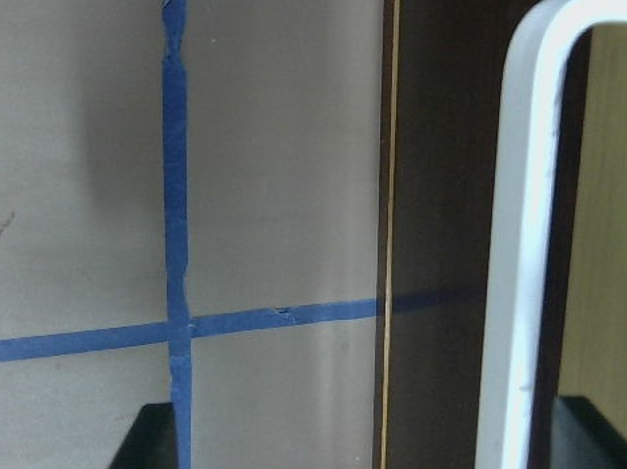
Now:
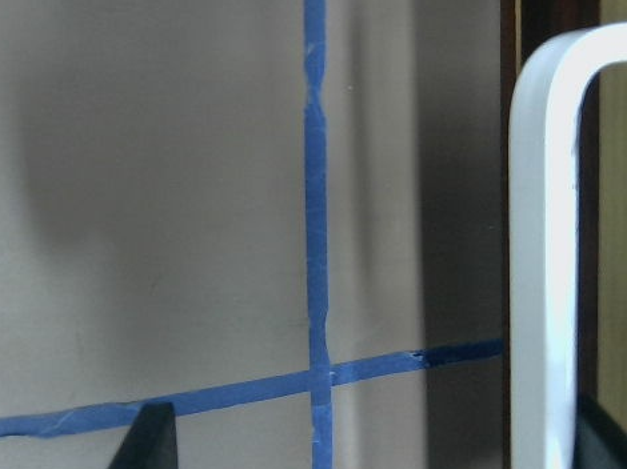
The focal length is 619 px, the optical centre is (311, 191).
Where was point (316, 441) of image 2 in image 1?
[175, 390]
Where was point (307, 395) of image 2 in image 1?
[164, 345]
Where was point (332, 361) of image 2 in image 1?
[192, 314]
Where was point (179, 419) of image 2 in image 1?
[30, 361]
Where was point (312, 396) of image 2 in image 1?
[170, 346]
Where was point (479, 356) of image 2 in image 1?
[352, 315]
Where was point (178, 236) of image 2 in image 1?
[25, 184]
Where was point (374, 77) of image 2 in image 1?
[240, 31]
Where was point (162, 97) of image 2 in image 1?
[4, 42]
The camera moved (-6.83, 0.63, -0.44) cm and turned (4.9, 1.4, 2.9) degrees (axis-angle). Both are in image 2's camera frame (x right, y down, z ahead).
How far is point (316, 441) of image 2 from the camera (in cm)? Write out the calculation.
In image 1: (175, 390)
Lens distortion: small
Without the rotation = (175, 390) rotated by (-4.9, -1.4, -2.9) degrees = (166, 459)
Shift in x = 166 - 316 = -150 px
Pixels from centre = 166 - 311 = -145 px
Depth = (focal length · move right - pixels from centre · move ahead) / shift = (619 · (-6.83) - (-145) · (-0.44)) / (-150) = (-4227.77 - 63.8) / (-150) = -4291.57 / (-150) = 28.6 cm
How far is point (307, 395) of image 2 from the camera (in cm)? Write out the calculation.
In image 1: (164, 345)
Lens distortion: small
Without the rotation = (164, 345) rotated by (-4.9, -1.4, -2.9) degrees = (153, 412)
Shift in x = 153 - 307 = -154 px
Pixels from centre = 153 - 311 = -158 px
Depth = (focal length · move right - pixels from centre · move ahead) / shift = (619 · (-6.83) - (-158) · (-0.44)) / (-154) = (-4227.77 - 69.52) / (-154) = -4297.29 / (-154) = 27.9 cm
